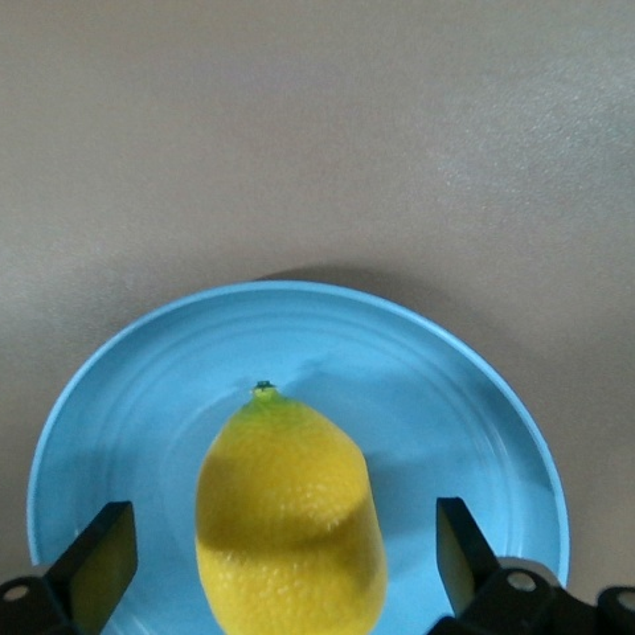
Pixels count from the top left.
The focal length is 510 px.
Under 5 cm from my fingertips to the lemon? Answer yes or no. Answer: yes
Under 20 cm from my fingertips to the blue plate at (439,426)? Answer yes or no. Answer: yes
